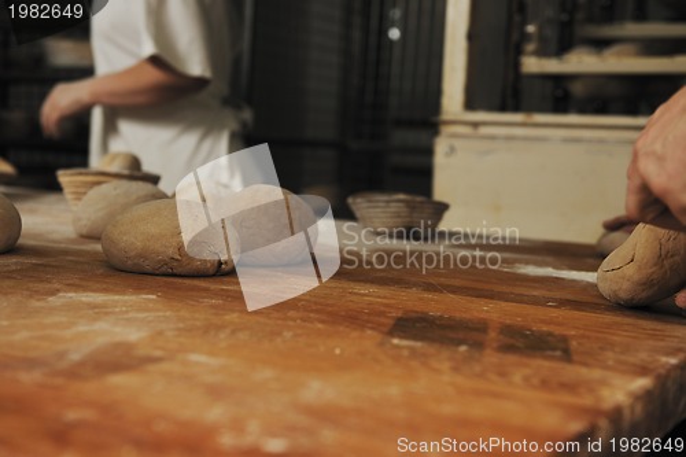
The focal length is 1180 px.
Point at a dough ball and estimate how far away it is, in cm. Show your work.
Pixel: (157, 244)
Edge pixels: (106, 228), (232, 268)
Size in pixels = √((232 − 106)² + (268 − 228)²) = 132 px
Real size ≈ 21.2 cm
Depth = focal length × real size ÷ size in pixels = 1180 × 21.2 ÷ 132 = 189.5 cm
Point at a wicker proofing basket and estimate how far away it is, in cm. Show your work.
Pixel: (95, 179)
Edge pixels: (61, 184), (157, 174)
Size in pixels = √((157 − 61)² + (184 − 174)²) = 97 px
Real size ≈ 20.7 cm
Depth = focal length × real size ÷ size in pixels = 1180 × 20.7 ÷ 97 = 251.8 cm
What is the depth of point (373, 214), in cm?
251.3
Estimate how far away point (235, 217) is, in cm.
200.0
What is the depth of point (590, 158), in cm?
340.7
